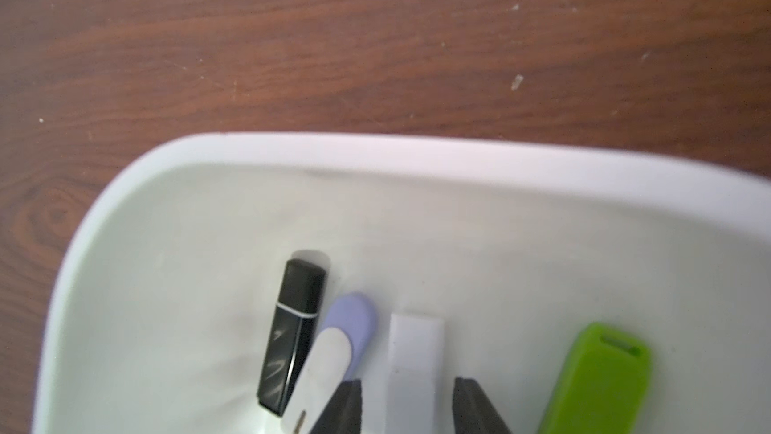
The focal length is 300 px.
To line the gripper up with the glossy black flash drive at 296,314, it should move 4.4 centimeters to the left and 0.4 centimeters up.
